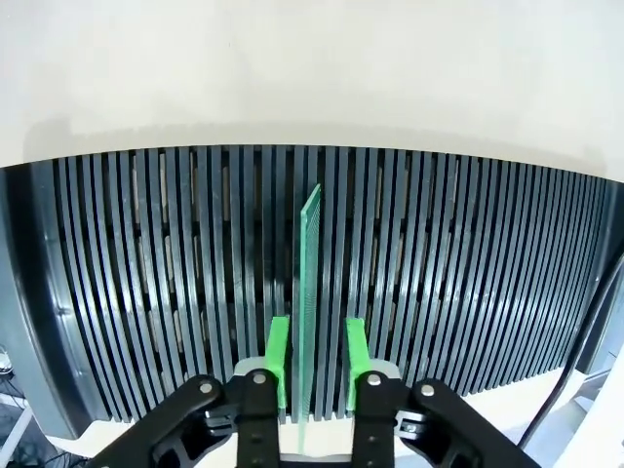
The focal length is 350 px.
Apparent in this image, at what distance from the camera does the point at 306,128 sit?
18.7 centimetres

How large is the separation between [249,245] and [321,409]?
124 mm

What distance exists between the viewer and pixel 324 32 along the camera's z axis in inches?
6.77

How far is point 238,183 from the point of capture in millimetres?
167

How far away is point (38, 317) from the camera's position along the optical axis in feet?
0.498

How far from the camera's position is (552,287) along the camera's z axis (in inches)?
8.80

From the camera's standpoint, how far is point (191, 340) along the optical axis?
0.189 metres

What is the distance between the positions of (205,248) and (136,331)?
6.7 centimetres

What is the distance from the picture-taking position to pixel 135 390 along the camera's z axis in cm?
19.0

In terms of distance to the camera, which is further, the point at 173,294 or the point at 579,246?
the point at 579,246

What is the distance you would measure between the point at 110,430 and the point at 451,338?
275 millimetres

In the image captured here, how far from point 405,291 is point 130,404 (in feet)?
0.632

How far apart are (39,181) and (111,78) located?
0.070 metres

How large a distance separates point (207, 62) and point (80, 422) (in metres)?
0.241

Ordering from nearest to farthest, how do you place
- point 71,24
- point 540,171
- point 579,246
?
1. point 71,24
2. point 540,171
3. point 579,246

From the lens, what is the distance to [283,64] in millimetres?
174

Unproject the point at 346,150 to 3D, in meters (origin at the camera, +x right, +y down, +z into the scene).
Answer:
(0.018, -0.047, 0.172)

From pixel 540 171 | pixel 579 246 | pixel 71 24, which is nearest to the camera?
pixel 71 24

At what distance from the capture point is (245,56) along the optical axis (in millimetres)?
170

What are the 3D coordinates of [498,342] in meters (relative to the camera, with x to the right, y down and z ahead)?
(0.141, 0.074, 0.227)

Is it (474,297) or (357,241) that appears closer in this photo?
(357,241)

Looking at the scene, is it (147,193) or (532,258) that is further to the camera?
(532,258)

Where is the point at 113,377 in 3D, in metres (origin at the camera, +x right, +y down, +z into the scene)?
(-0.125, 0.085, 0.185)
